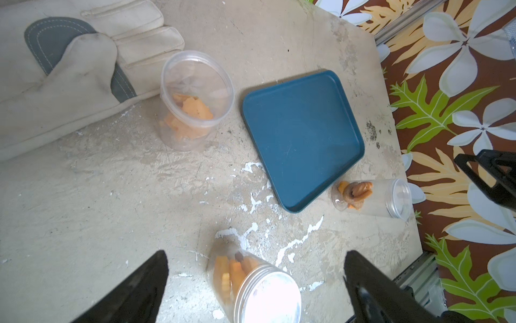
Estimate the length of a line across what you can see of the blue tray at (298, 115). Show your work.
Real span ≈ 22.4 cm
Edges: (285, 82), (327, 187)
Span in pixels = √((327 − 285)² + (187 − 82)²) = 113 px
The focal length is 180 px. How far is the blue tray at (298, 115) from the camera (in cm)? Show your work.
Depth = focal length × real span ÷ span in pixels = 180 × 22.4 ÷ 113 = 35.7 cm
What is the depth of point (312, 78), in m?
0.420
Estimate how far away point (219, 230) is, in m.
0.266
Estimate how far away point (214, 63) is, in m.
0.174
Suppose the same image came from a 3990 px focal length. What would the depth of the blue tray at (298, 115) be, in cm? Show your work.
Depth = focal length × real span ÷ span in pixels = 3990 × 22.4 ÷ 113 = 790.9 cm
